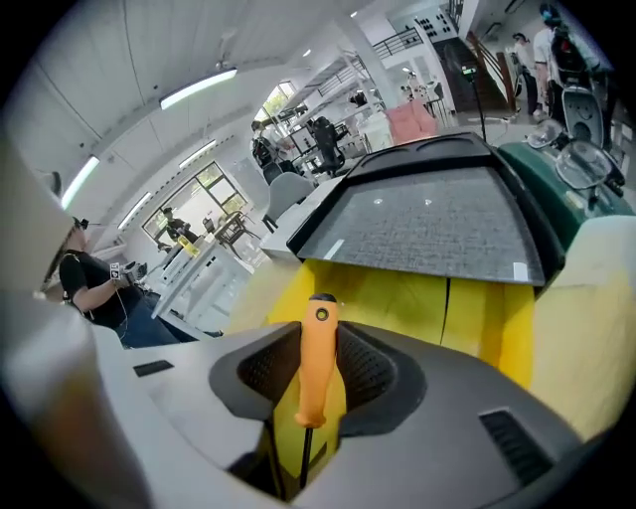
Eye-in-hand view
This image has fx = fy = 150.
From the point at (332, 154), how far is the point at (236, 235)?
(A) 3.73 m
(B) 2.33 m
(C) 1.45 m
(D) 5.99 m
B
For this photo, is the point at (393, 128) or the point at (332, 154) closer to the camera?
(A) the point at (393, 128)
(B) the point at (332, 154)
A
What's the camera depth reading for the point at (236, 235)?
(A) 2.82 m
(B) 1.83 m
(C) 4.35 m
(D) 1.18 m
A
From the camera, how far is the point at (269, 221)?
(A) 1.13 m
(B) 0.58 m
A
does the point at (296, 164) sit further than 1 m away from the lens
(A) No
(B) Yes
B
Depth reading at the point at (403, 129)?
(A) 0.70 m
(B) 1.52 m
B
